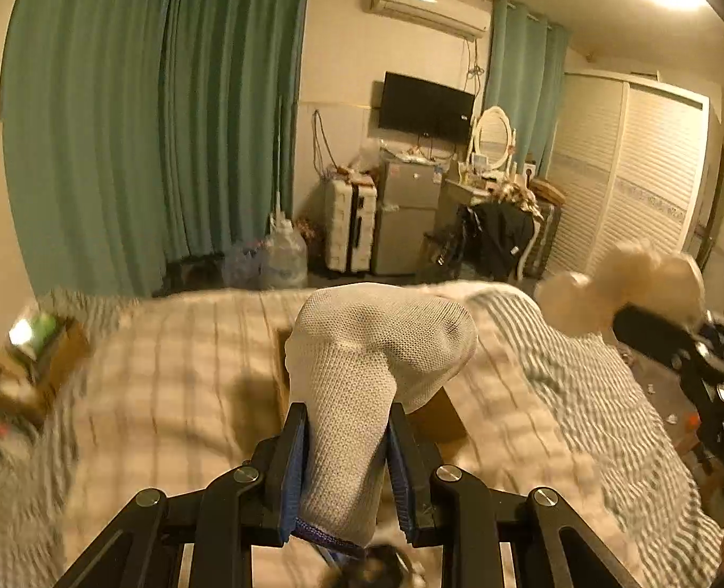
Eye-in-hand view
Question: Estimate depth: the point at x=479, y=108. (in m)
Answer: ~2.23 m

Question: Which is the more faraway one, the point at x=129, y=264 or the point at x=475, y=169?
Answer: The point at x=475, y=169

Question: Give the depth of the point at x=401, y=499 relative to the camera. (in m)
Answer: ~0.07 m

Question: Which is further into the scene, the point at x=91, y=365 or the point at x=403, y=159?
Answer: The point at x=403, y=159

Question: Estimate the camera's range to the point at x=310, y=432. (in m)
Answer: ~0.10 m

